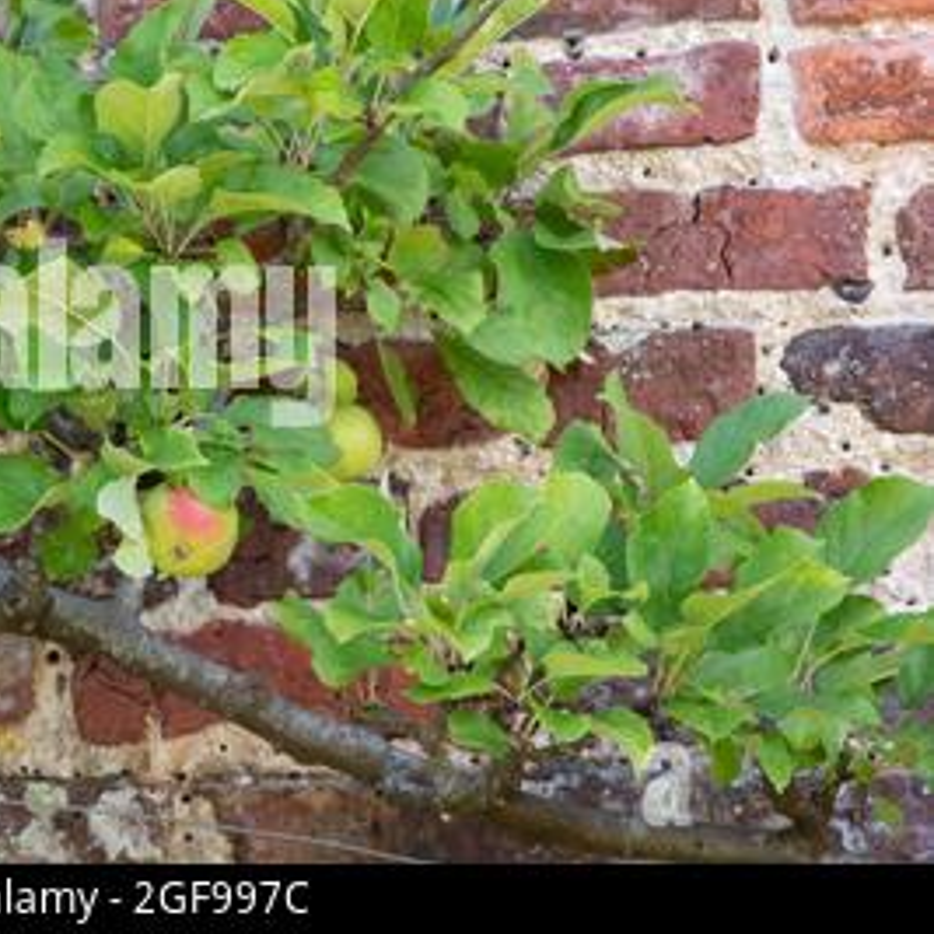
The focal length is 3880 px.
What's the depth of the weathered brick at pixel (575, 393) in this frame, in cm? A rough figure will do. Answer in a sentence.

The distance from the camera to the weathered brick at pixel (575, 393) is 217 cm.

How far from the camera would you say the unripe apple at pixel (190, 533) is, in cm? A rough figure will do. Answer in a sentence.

The unripe apple at pixel (190, 533) has a depth from the camera of 195 cm.

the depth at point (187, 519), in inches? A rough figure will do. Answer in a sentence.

The depth of point (187, 519) is 77 in.

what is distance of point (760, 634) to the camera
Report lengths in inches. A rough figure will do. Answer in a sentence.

The range from the camera to point (760, 634) is 73 in.

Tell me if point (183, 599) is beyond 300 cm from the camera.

No.

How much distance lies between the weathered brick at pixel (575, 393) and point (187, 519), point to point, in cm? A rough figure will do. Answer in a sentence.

Measured point to point, the weathered brick at pixel (575, 393) and point (187, 519) are 32 cm apart.

